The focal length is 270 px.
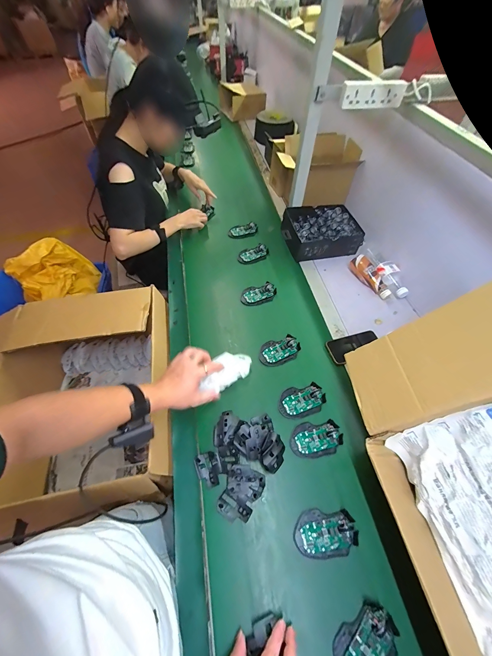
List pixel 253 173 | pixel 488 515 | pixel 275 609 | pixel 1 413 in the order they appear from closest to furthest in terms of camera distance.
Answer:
pixel 1 413
pixel 488 515
pixel 275 609
pixel 253 173

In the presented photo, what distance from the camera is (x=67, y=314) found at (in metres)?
0.694

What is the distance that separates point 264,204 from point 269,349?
0.724m

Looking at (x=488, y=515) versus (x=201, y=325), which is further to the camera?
(x=201, y=325)

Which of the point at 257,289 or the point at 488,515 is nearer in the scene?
the point at 488,515

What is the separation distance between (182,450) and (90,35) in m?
2.690

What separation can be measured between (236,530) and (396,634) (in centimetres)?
29.0

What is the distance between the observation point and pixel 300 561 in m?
0.477

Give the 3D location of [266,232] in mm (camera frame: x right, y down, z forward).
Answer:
(77, -368, 1020)

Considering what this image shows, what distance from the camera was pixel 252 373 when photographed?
0.681 metres

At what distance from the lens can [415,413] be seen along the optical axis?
0.427 metres

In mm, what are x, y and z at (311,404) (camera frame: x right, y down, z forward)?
(156, 183, 633)

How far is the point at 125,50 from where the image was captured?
1.260 metres

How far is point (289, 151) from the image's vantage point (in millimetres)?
1026

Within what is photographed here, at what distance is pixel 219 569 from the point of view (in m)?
0.477

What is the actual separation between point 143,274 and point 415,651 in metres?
1.086

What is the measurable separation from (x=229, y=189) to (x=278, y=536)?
1260mm

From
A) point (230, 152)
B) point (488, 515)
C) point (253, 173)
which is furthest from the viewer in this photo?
point (230, 152)

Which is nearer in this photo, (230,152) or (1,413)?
(1,413)

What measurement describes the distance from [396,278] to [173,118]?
0.853 m

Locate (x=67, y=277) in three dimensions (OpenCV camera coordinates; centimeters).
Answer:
(-84.9, -23.8, 126.4)

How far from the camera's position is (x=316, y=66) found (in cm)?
64.8

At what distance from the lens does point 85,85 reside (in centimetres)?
163.6
